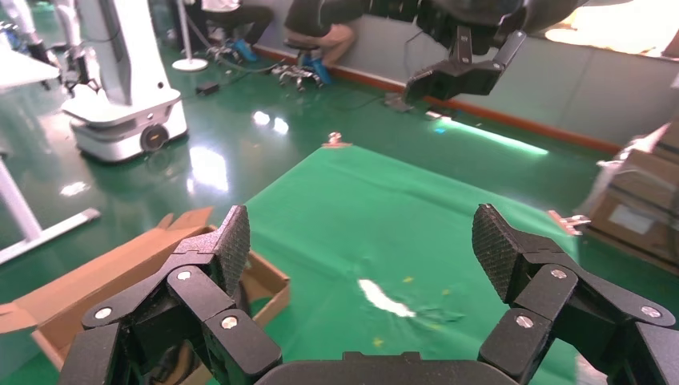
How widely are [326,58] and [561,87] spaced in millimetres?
2080

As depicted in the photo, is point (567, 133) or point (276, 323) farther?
point (567, 133)

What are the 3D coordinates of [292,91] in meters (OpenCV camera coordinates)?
(-0.447, -0.984, 3.269)

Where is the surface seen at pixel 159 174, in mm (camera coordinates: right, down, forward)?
(-1091, -135, 2096)

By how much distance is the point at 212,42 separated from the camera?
4.084 m

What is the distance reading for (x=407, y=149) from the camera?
251.1cm

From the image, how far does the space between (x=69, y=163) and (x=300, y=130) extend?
4.910 feet

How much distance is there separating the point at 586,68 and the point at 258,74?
286.9cm

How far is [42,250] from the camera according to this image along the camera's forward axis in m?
1.539

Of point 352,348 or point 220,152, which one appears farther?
point 220,152

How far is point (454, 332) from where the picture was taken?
0.495 metres

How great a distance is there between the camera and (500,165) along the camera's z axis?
2425mm

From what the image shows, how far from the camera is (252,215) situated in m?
0.648

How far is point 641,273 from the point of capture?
5.302ft

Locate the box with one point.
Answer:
[159, 257]

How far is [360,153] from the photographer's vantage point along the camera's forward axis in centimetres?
85.4

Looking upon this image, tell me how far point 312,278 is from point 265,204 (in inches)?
7.83
